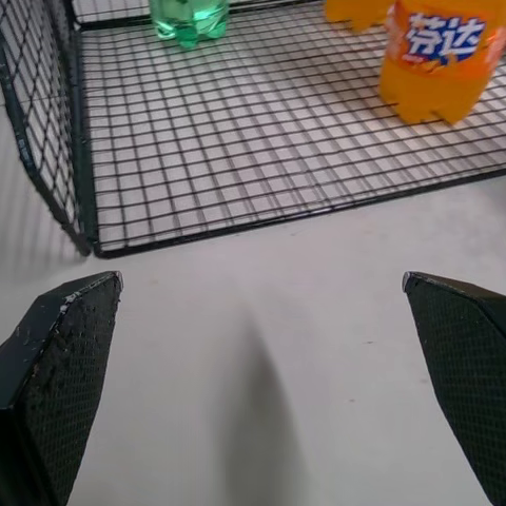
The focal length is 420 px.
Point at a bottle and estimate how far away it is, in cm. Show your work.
Location: (181, 20)
Opposite edges: (153, 24), (226, 24)
Span in the image = 226 − 153 = 73 px
True span ≈ 5.6 cm
Distance = focal length × true span / span in the image = 420 × 5.6 / 73 = 32.2 cm
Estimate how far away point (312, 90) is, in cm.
28.7
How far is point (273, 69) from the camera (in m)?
0.308
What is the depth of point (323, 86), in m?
0.290
